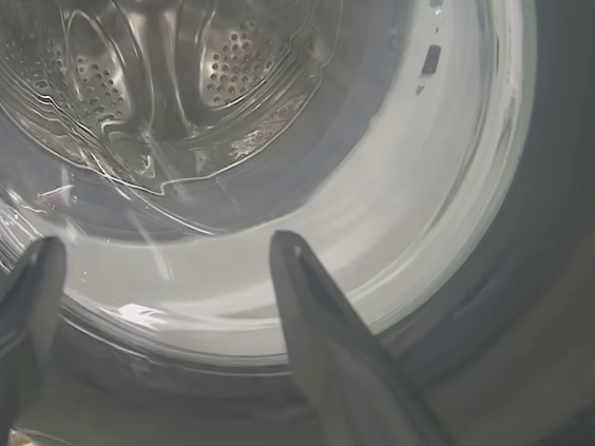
- Give an estimate of the distance between point [289, 24] and point [110, 210].
[1] 18.6 cm [2] 9.6 cm
- [1]
- Give an estimate of the distance between point [274, 53] and point [308, 180].
[1] 9.9 cm [2] 20.3 cm
- [1]
- Give an estimate of the distance between point [176, 53] and point [311, 119].
[1] 85.5 cm [2] 43.2 cm [3] 11.0 cm [4] 21.8 cm
- [3]
- depth of point [110, 210]
[1] 60.1 cm [2] 37.0 cm
- [2]
- Give me the difference in range between point [308, 180] and point [176, 53], the first being farther.
[1] 9.0 cm [2] 5.5 cm [3] 3.3 cm
- [2]
- What depth does the camera see point [289, 24] at?
[1] 25.1 cm [2] 35.6 cm
- [2]
- camera to point [311, 119] distance pls
[1] 22.0 cm [2] 38.9 cm
- [2]
- the depth at point [274, 53]?
[1] 77.4 cm [2] 36.6 cm [3] 25.2 cm [4] 53.2 cm
- [2]
